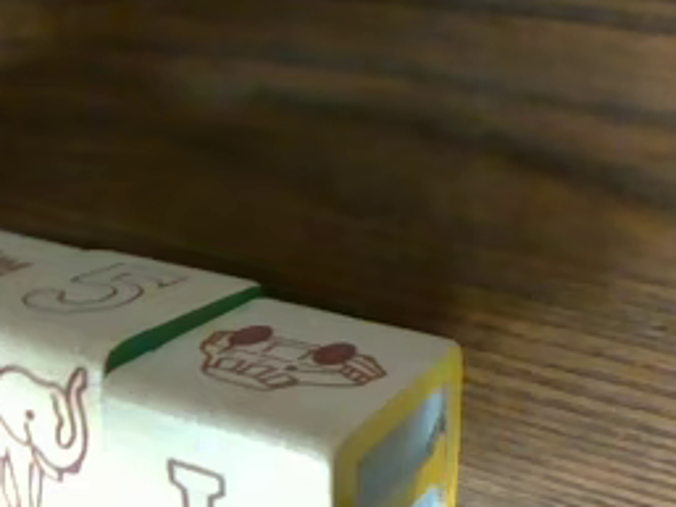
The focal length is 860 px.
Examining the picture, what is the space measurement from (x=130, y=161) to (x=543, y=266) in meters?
0.065

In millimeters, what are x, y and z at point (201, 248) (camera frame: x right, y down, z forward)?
(-20, -1, 132)

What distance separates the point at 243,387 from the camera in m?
0.096

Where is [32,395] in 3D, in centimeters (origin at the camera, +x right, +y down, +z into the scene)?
(-3.6, 1.7, 10.6)

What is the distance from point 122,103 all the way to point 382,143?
0.042m

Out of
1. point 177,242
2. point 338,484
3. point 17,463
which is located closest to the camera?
point 338,484

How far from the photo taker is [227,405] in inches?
3.67

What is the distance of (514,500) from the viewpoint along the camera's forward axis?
0.393 feet

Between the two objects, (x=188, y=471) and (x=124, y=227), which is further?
(x=124, y=227)

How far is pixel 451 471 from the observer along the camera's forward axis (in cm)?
10.7

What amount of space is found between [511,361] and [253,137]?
47 mm

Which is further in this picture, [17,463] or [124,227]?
[124,227]

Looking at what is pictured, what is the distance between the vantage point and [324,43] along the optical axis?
113 millimetres

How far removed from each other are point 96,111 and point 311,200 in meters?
0.038

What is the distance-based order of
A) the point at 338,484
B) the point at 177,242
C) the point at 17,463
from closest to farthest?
1. the point at 338,484
2. the point at 17,463
3. the point at 177,242

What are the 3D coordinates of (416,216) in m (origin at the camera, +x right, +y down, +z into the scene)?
(0.011, -0.005, 0.114)

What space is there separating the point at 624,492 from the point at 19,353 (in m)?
0.079

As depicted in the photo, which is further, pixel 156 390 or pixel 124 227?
pixel 124 227

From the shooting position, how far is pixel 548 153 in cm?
10.3

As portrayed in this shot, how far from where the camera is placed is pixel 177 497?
0.097m

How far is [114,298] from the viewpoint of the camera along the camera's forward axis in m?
0.115

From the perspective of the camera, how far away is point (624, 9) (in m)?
0.095
